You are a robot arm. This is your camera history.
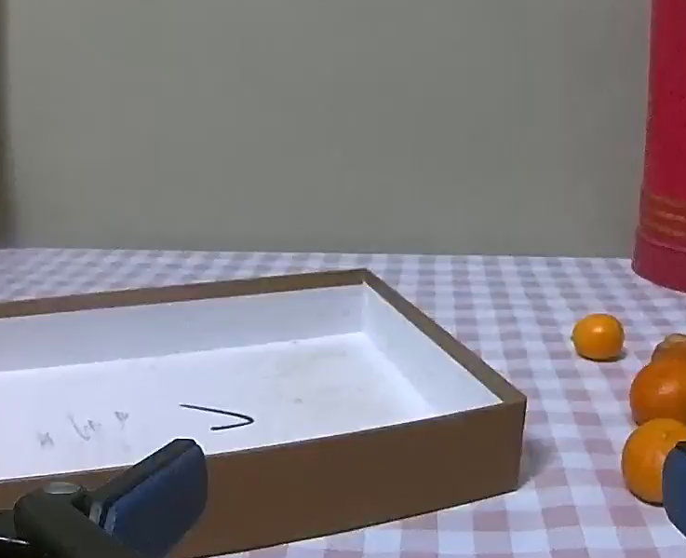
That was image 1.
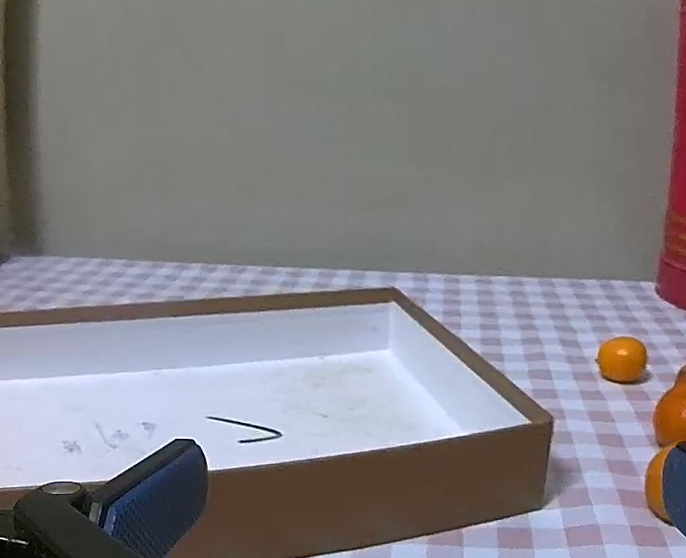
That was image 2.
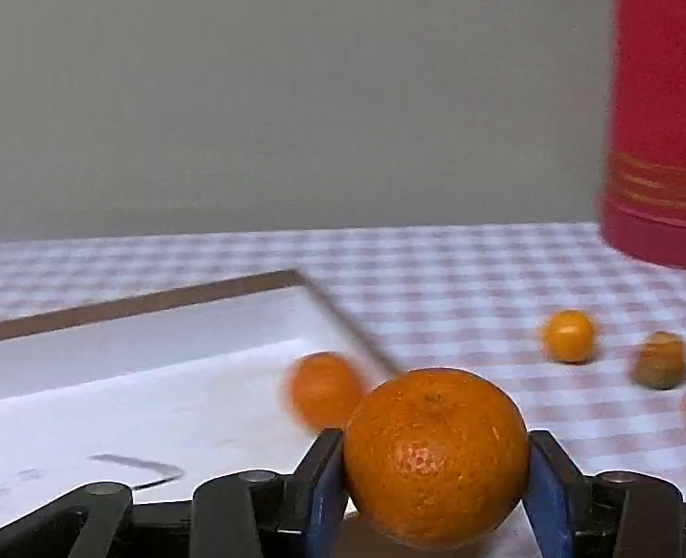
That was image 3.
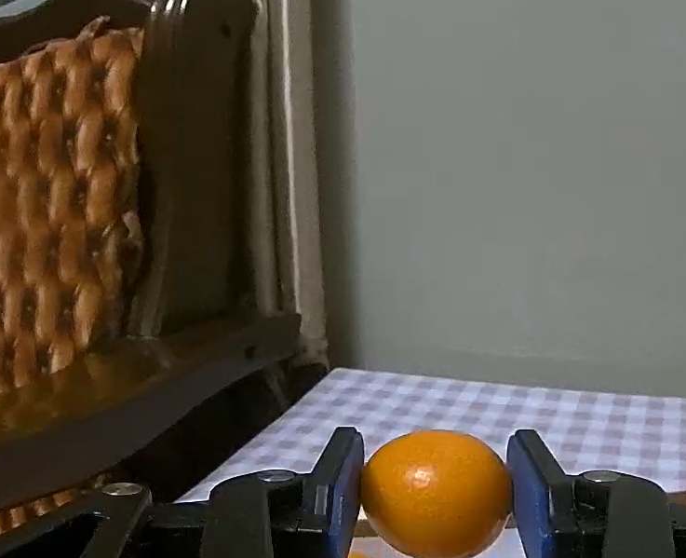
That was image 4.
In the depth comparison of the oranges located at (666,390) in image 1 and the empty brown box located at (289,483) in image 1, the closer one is the empty brown box.
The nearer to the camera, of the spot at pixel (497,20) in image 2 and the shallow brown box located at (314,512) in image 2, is the shallow brown box located at (314,512) in image 2.
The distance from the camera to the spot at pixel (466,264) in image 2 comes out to 710 mm.
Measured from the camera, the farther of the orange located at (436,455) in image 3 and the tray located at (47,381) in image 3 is the tray.
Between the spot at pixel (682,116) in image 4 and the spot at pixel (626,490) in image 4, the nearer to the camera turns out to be the spot at pixel (626,490) in image 4.
